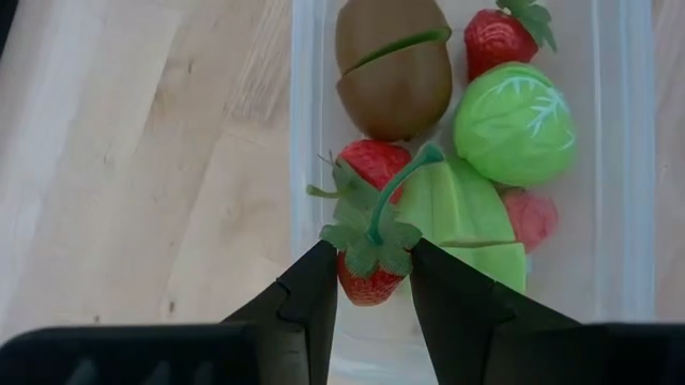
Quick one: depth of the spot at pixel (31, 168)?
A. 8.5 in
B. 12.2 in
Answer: A.
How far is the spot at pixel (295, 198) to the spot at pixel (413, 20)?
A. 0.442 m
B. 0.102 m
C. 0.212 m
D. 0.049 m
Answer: B.
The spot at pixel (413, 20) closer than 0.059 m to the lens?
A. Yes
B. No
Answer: B.
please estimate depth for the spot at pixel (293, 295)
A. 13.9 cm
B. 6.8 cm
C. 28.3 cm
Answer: B.
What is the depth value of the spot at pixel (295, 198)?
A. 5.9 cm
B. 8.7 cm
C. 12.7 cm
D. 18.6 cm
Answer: D.
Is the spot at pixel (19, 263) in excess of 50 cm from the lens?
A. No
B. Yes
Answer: A.
